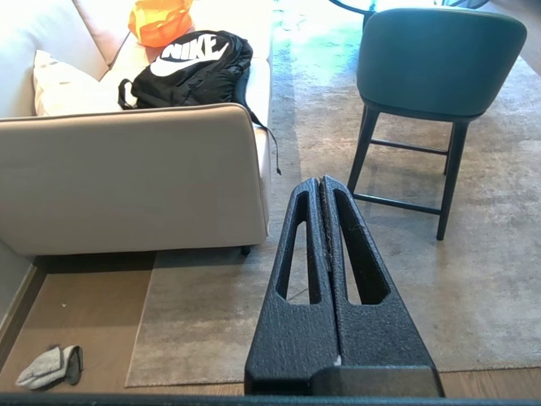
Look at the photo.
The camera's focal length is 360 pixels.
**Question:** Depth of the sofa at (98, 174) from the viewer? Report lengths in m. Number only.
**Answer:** 0.953

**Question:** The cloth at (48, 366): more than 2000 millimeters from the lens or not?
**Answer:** No

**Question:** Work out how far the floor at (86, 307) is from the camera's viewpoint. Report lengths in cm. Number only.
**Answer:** 126.3

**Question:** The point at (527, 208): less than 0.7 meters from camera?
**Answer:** No

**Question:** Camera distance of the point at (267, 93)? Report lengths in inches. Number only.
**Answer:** 51.8

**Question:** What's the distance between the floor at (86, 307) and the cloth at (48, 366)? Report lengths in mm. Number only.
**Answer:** 224

